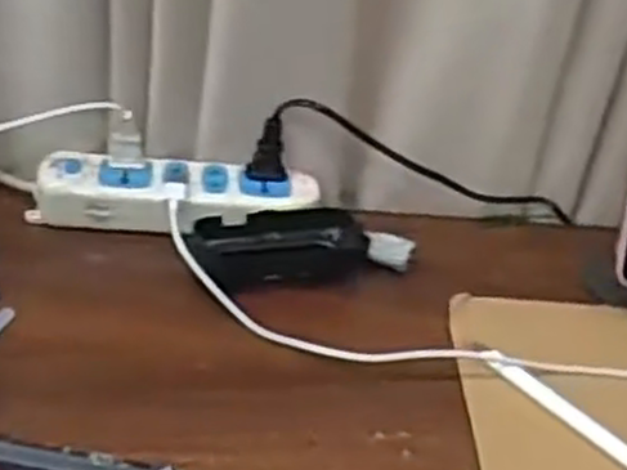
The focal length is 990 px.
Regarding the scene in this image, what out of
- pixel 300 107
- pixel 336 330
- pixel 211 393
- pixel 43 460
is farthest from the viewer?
pixel 300 107

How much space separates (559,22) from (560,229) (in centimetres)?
15.7

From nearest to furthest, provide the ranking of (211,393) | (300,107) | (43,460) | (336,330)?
1. (43,460)
2. (211,393)
3. (336,330)
4. (300,107)

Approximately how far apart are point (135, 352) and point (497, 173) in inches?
11.81

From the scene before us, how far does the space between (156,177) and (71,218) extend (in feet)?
0.207

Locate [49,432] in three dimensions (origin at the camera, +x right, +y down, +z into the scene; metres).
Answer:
(-0.132, 0.098, 0.482)

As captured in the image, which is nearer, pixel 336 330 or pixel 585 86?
pixel 336 330

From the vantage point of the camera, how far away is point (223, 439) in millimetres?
503

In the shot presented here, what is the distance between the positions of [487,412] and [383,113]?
9.05 inches

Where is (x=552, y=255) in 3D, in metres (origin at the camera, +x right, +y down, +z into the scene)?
(0.164, 0.015, 0.695)

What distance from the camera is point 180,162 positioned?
0.681m

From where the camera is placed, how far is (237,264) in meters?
0.621

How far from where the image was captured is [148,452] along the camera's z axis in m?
0.482

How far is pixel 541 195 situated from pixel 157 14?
0.984 feet

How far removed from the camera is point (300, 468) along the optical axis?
49.8 centimetres

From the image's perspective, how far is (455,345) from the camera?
1.959 ft

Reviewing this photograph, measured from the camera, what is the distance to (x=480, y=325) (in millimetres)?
611

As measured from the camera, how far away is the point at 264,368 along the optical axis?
553mm

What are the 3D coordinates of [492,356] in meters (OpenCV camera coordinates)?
(0.103, 0.070, 0.577)

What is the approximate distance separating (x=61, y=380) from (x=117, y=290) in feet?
0.298

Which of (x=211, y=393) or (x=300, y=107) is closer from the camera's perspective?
(x=211, y=393)

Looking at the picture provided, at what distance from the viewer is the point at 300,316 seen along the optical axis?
0.600 meters

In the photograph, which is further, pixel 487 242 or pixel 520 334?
pixel 487 242
